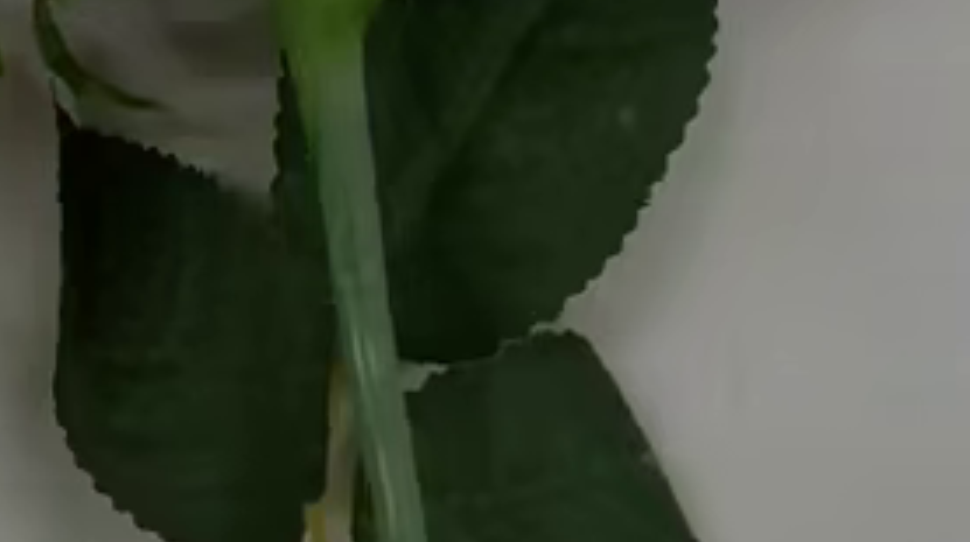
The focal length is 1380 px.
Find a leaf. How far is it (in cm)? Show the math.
Pixel: (534, 477)
Endpoints: (427, 532), (645, 447)
Size in pixels = sqrt((645 - 427)^2 + (532 - 447)^2) = 234 px
True size ≈ 2.8 cm
Distance from the camera = focal length * true size / size in pixels = 1380 * 2.8 / 234 = 16.5 cm
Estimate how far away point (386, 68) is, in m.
0.14
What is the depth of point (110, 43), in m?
0.15
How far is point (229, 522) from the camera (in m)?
0.15
